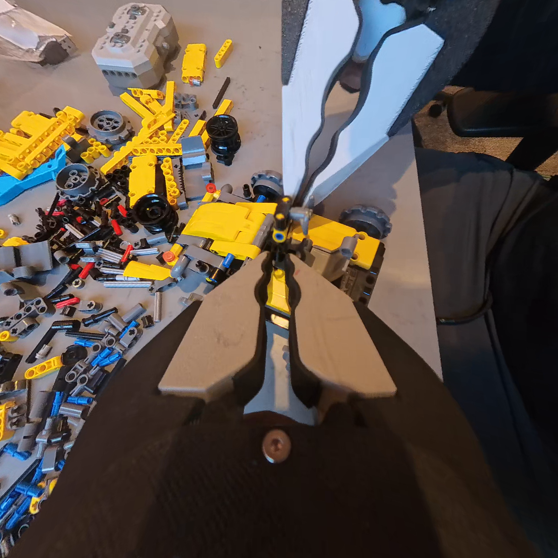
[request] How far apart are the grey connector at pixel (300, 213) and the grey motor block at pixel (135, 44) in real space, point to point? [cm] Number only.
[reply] 28.4
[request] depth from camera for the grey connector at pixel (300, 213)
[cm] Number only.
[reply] 13.6
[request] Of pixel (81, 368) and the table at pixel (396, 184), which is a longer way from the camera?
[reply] table at pixel (396, 184)
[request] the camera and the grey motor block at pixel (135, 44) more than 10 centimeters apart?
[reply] yes
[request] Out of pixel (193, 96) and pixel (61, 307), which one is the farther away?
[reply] pixel (193, 96)
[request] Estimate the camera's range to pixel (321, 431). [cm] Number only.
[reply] 5.2
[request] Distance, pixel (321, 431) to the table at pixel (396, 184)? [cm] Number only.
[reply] 23.6
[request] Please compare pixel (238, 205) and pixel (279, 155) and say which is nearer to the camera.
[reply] pixel (238, 205)
